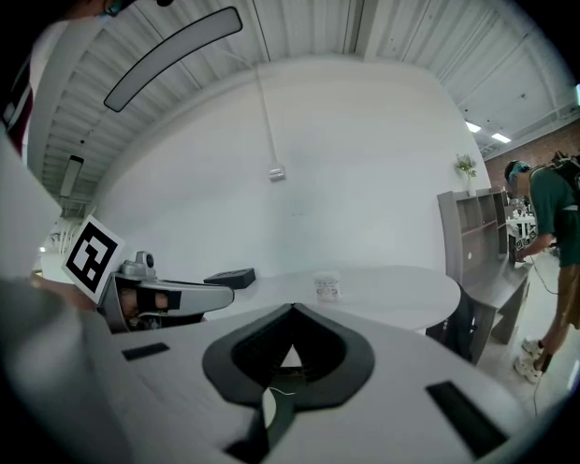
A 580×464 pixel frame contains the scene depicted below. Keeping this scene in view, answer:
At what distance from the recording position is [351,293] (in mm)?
398

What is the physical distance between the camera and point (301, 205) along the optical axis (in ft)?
2.494

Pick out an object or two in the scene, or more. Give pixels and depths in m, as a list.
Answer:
- container (327, 287): 0.362 m

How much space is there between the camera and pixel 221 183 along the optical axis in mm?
822

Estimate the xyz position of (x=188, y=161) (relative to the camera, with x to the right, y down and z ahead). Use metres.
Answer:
(-0.766, -0.531, 0.868)

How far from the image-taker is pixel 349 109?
0.737 m

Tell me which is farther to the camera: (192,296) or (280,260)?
(280,260)

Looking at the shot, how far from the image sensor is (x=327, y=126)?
2.466 ft

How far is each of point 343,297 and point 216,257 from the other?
29.58 inches

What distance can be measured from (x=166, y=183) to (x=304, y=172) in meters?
1.077

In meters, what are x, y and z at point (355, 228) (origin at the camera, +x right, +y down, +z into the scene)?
(0.353, -0.018, 0.725)

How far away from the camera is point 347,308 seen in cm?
31.7

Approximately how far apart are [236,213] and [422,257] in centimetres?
116.9

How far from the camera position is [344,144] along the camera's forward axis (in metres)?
0.739

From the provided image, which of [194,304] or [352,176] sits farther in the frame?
[352,176]

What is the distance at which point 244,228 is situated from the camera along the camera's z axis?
2.608ft

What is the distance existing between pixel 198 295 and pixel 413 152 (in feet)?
4.021

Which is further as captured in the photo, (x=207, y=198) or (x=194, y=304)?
(x=207, y=198)
